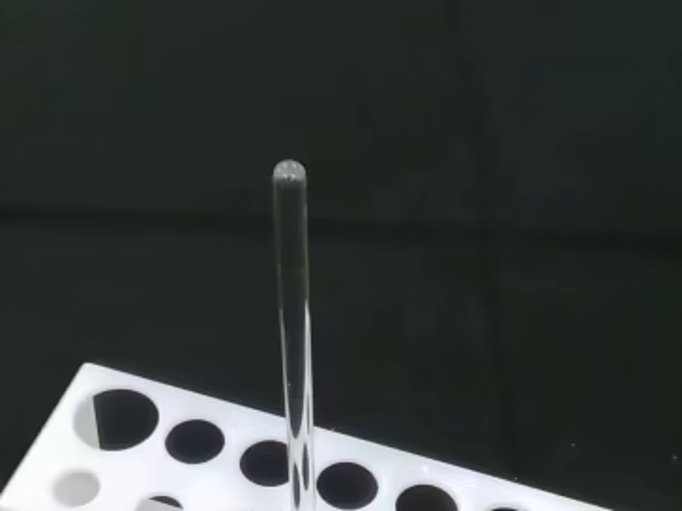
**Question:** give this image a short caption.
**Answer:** clear glass rod above a white rack

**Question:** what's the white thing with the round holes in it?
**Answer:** it looks like a test tube rack.

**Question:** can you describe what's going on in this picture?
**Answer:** a clear glass rod or tube with a rounded tip stands upright in the middle of the view. below it is a white rack with rows of round holes, tilted across the bottom of the frame. everything behind is a very dark, nearly black surface with faint lines.

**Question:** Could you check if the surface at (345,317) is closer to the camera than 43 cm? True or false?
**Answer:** false

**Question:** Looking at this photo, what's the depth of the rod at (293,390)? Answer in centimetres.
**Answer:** 32.0

